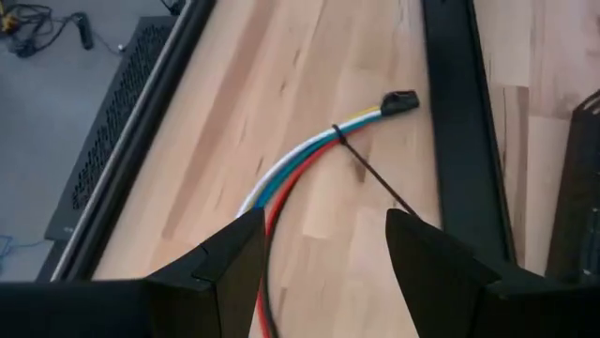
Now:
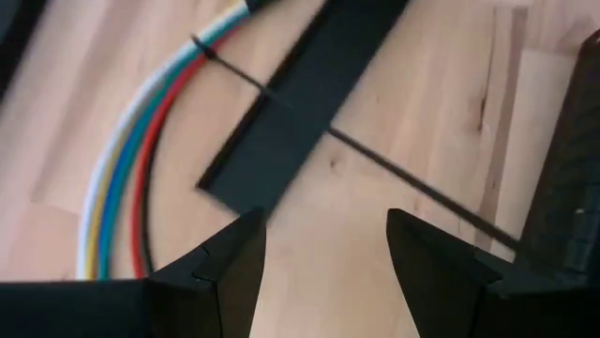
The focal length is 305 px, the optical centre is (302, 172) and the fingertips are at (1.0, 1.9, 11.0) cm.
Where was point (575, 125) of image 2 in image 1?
[575, 169]
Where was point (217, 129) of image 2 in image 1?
[331, 199]
